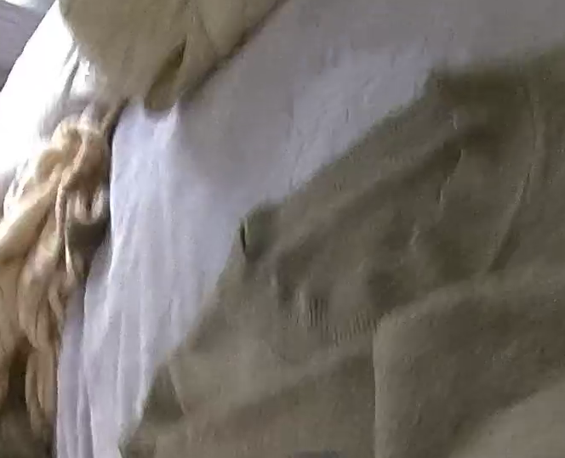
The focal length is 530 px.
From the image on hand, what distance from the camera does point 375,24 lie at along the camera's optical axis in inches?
9.83

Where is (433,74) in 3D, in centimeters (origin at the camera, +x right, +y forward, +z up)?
(5.5, 19.5, 6.2)

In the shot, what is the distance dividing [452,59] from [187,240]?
215 millimetres

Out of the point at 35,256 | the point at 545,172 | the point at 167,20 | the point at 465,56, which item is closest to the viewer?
the point at 545,172

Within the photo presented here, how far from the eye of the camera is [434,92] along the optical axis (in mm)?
197

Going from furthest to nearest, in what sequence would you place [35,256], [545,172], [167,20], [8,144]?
[8,144], [35,256], [167,20], [545,172]

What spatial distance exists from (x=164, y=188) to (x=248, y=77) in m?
0.118

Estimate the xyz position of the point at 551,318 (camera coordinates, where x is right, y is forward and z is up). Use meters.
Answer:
(0.070, 0.125, -0.022)

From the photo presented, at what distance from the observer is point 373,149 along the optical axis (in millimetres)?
220

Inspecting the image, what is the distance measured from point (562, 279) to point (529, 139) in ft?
0.185

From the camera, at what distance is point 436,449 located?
0.130 metres

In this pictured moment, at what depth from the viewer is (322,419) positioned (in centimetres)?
19.9

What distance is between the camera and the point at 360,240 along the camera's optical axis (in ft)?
0.701

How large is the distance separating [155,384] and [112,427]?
0.109 meters

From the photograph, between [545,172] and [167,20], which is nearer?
[545,172]

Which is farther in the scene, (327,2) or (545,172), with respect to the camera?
(327,2)

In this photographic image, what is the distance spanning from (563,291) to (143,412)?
0.309 m

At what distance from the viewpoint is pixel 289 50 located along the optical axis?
0.310 m

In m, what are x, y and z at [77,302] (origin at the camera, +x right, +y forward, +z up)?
(-0.234, 0.560, -0.070)

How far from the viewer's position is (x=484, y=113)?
0.177 metres

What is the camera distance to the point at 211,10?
34.8 cm

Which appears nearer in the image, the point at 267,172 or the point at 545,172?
the point at 545,172

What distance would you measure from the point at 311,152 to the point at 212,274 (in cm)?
10.0
